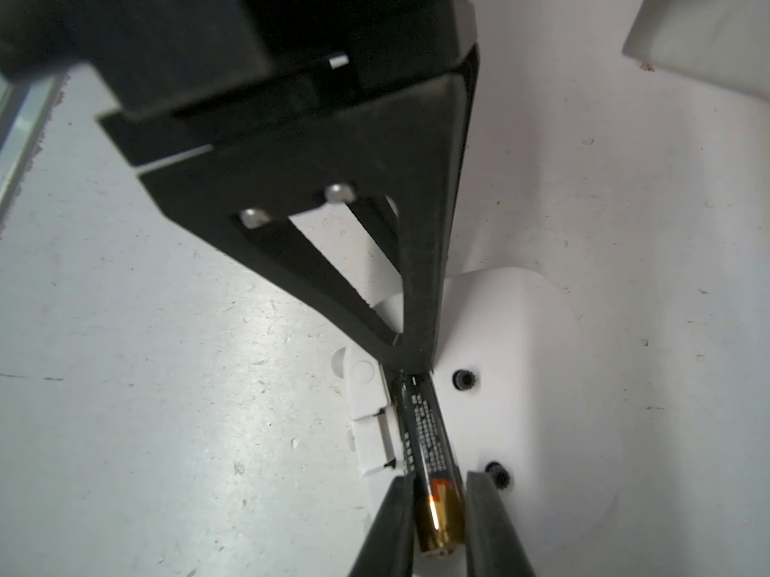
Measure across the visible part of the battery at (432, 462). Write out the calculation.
True size ≈ 1.5 cm
Edge pixels: (406, 467), (453, 459)
Size in the image = sqrt((453 - 406)^2 + (467 - 459)^2) = 48 px
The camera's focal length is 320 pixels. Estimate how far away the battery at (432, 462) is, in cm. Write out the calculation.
Distance = focal length * true size / size in the image = 320 * 1.5 / 48 = 10.0 cm
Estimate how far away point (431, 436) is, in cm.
10.2
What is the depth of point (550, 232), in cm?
17.7
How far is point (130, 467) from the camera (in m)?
0.129
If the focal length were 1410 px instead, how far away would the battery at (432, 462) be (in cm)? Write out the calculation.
Distance = focal length * true size / size in the image = 1410 * 1.5 / 48 = 44.1 cm
